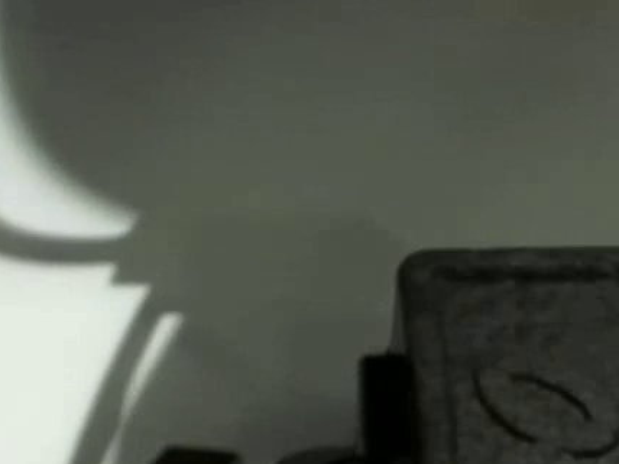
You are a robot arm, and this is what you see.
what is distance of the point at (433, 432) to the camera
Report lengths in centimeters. 14.4 cm
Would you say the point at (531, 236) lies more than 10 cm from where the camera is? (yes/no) Yes
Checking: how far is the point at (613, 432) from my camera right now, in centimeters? 14.4 cm
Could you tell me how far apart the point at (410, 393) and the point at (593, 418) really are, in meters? 0.027 m
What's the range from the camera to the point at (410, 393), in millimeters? 145 mm
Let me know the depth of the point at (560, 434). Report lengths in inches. 5.7 in
